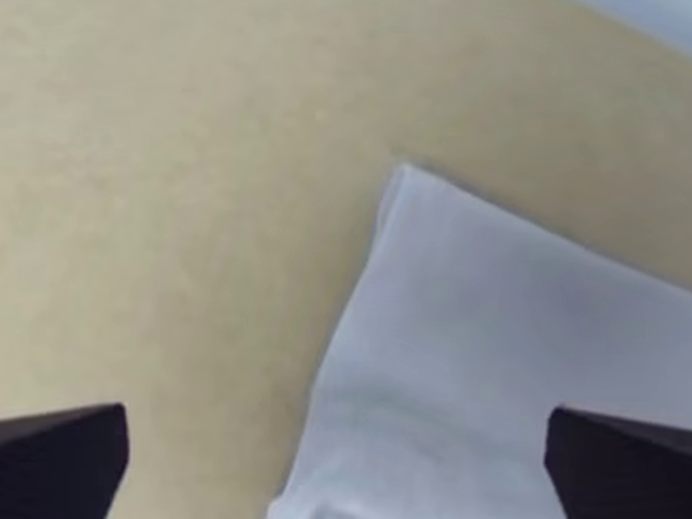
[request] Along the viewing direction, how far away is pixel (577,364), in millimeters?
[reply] 250mm
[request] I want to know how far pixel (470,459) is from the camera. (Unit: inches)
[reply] 8.8in
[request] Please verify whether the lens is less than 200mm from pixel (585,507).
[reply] Yep
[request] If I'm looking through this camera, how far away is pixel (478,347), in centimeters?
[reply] 24.2cm
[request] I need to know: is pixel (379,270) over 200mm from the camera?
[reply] Yep
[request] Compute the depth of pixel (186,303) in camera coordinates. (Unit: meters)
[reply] 0.220m
